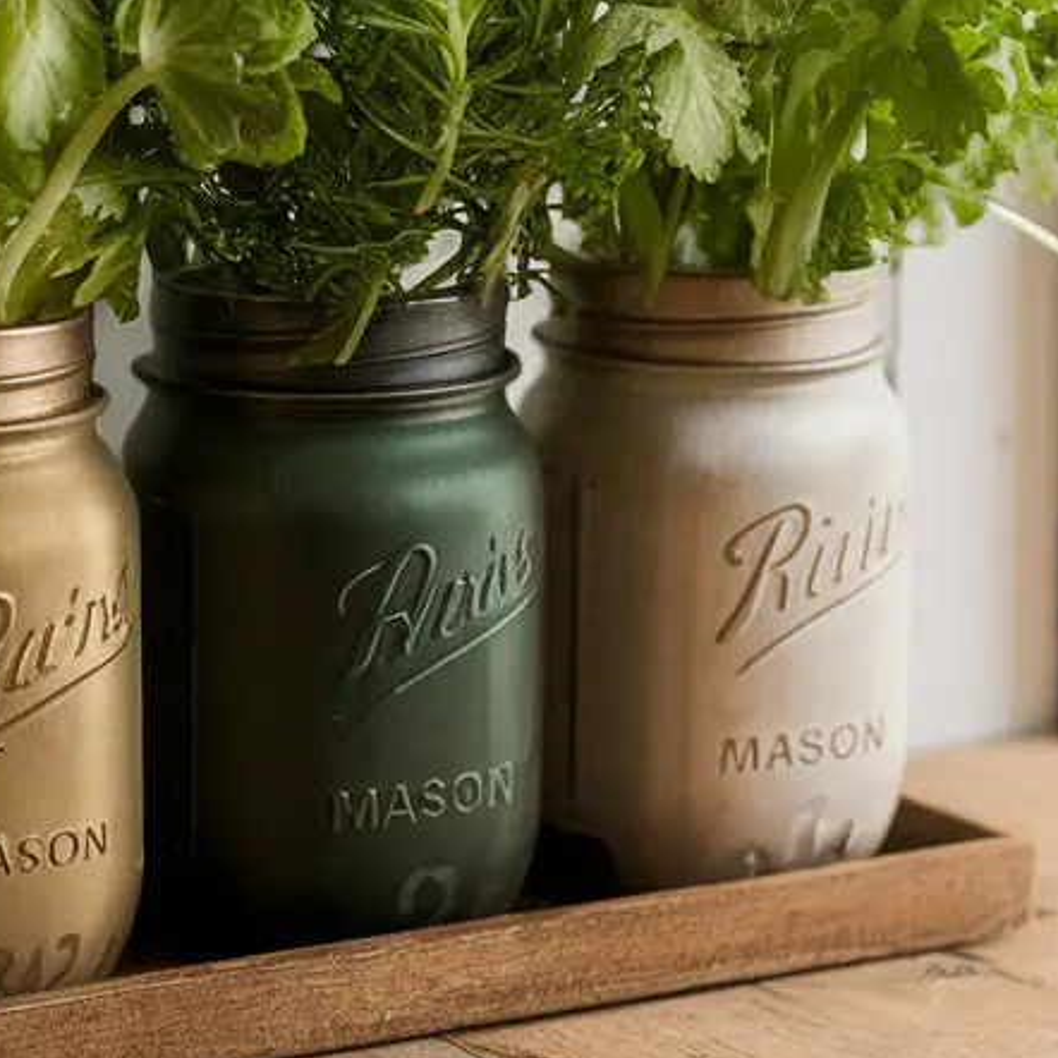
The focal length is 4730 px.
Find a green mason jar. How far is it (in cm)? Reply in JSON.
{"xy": [336, 621], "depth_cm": 94.4}
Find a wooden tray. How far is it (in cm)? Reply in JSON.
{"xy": [324, 987], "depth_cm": 94.6}
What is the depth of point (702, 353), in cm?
99.9
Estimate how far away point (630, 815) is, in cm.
100.2
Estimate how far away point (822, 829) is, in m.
1.012
